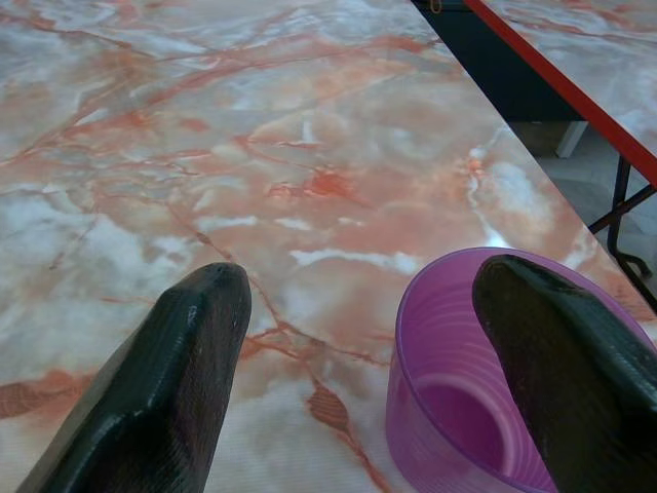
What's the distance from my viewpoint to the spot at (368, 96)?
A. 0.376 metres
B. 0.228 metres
A.
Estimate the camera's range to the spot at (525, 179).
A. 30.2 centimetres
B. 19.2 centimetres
A.
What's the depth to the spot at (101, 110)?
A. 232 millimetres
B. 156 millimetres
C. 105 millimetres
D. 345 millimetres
D.
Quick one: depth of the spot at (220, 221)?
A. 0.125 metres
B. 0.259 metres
B.
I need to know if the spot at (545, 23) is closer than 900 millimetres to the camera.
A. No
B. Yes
B.
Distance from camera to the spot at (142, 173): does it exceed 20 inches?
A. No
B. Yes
A.
